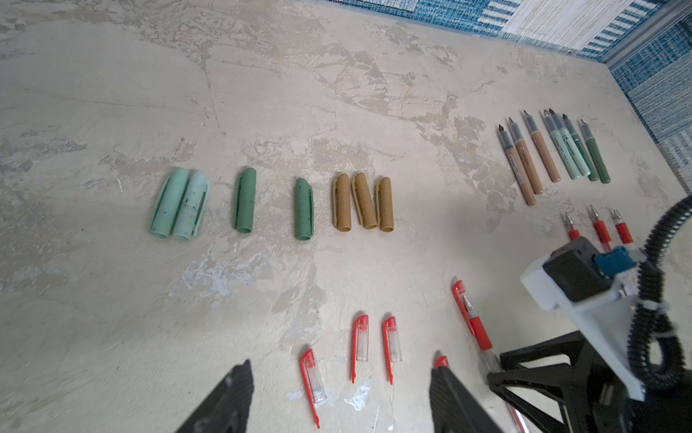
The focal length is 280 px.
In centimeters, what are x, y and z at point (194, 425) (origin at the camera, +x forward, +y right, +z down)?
(6.6, -3.6, 4.6)

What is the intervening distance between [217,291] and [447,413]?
7.94 inches

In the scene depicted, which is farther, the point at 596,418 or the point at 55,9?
the point at 55,9

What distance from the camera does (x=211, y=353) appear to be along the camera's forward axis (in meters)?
0.21

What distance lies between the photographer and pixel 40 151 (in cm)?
22.6

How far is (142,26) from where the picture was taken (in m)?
0.30

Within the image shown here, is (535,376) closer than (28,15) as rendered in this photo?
Yes

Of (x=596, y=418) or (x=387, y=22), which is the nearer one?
(x=596, y=418)

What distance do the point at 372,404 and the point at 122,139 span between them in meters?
0.31

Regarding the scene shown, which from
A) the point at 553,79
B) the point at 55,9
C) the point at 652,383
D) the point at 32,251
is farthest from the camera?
the point at 553,79

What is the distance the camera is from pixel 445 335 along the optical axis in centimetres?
28.4

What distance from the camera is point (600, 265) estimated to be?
0.634ft

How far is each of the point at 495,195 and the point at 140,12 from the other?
1.535ft

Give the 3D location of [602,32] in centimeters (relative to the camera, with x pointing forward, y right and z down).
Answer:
(64.8, 57.0, -38.0)

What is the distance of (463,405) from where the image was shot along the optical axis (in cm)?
7.2

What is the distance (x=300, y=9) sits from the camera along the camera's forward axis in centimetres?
39.8

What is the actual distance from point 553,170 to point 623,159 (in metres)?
0.23

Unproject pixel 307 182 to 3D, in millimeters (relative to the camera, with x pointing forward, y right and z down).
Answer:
(285, -39, -32)

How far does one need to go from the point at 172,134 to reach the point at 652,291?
0.38 meters

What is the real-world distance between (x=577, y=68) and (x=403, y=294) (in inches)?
26.49

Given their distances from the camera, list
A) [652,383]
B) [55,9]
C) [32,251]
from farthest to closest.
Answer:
1. [55,9]
2. [32,251]
3. [652,383]

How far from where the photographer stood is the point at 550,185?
437mm

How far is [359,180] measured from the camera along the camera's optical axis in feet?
1.01
